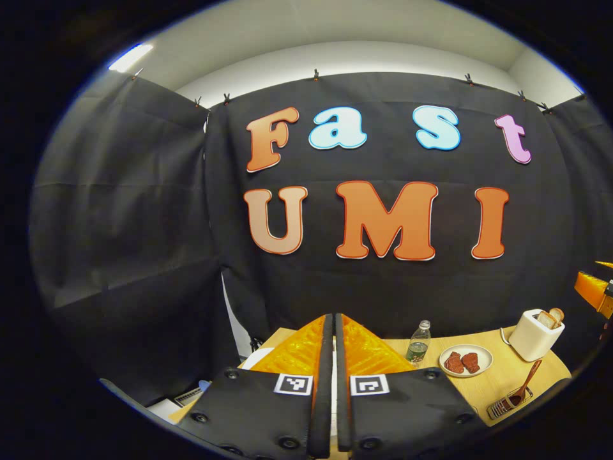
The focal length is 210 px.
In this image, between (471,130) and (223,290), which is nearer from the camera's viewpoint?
(471,130)

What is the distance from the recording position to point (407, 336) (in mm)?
665

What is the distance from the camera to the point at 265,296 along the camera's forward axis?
3.466 feet

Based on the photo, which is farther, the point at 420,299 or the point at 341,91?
the point at 341,91

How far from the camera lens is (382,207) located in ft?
2.234

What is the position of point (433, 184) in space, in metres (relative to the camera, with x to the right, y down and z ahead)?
(0.432, -0.181, 0.590)

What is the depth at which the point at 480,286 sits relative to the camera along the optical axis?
1.649 feet

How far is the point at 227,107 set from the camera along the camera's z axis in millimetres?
1001

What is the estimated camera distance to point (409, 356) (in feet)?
1.465

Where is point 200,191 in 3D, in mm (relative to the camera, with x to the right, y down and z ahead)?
(-586, -238, 999)

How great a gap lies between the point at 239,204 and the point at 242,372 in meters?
1.050

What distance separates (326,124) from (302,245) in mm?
605

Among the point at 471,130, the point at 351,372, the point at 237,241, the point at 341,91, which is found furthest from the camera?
the point at 237,241

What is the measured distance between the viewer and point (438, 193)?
585 millimetres

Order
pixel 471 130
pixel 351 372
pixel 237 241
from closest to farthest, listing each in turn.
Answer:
pixel 351 372 → pixel 471 130 → pixel 237 241

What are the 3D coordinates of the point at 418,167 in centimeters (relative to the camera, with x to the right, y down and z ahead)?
(39.1, -25.6, 61.5)

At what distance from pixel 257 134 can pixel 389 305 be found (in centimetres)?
107.8

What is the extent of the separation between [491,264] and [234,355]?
1510mm

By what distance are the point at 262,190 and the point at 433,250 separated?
2.529ft

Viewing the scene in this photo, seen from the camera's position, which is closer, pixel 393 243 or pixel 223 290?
pixel 393 243

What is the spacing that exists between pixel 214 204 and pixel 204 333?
792mm

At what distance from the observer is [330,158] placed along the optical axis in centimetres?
77.0

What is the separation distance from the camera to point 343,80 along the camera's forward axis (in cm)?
73.4
